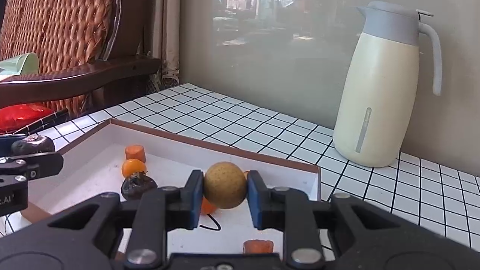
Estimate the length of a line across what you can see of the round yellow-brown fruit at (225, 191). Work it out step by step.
Physical span ≈ 2.3 cm
Endpoints: (225, 161), (225, 209)
Span in the image = 209 - 161 = 48 px
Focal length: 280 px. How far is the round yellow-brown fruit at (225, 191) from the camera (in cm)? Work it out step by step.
Depth = focal length · physical span / span in the image = 280 · 2.3 / 48 = 13.4 cm
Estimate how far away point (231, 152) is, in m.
0.380
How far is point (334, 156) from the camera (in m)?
0.463
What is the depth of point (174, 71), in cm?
80.2
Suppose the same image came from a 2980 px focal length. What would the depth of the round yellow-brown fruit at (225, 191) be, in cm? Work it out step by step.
Depth = focal length · physical span / span in the image = 2980 · 2.3 / 48 = 142.8 cm
